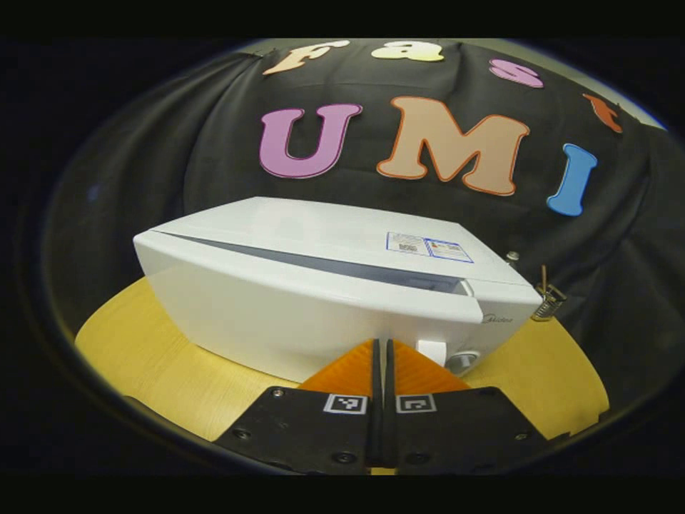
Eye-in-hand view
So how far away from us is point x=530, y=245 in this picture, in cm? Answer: approx. 47.9 centimeters
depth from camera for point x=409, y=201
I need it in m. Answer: approx. 0.534 meters
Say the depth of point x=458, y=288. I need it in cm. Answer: approx. 15.9 centimeters
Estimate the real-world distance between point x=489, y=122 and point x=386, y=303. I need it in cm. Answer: approx. 59.1 centimeters
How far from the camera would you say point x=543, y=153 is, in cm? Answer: approx. 35.7 centimeters
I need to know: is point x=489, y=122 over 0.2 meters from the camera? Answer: yes
